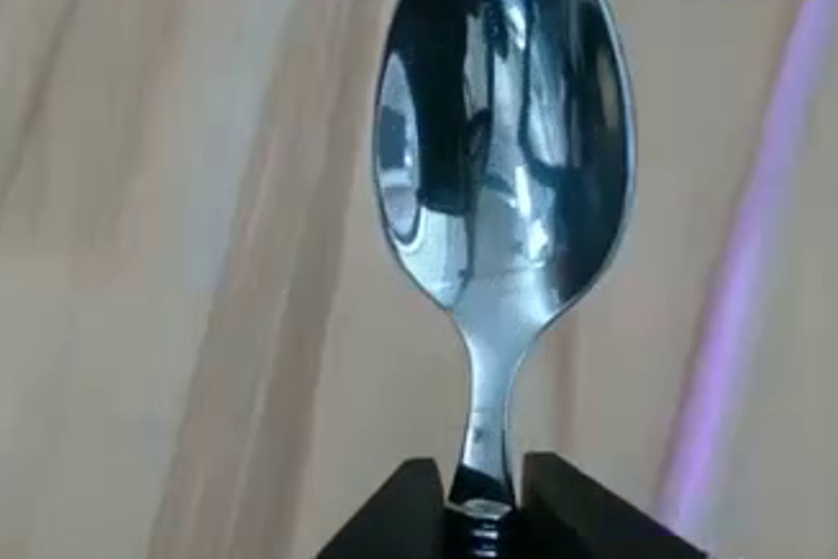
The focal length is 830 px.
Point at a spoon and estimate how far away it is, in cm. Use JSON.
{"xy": [503, 101], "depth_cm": 10.5}
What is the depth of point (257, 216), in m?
0.169
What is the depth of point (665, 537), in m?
0.079
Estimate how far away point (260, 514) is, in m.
0.148
